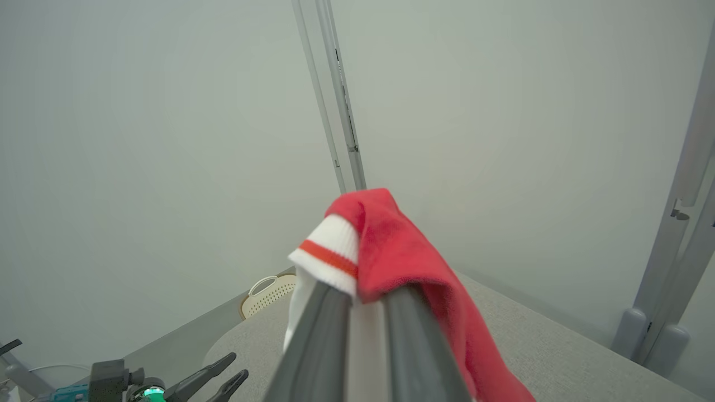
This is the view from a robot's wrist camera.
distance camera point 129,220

Close to 71.9 cm.

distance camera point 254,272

Close to 91.7 cm.

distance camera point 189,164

Close to 75.6 cm.

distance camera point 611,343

Close to 55.5 cm.

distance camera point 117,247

Close to 71.8 cm.

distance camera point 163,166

Close to 72.7 cm.

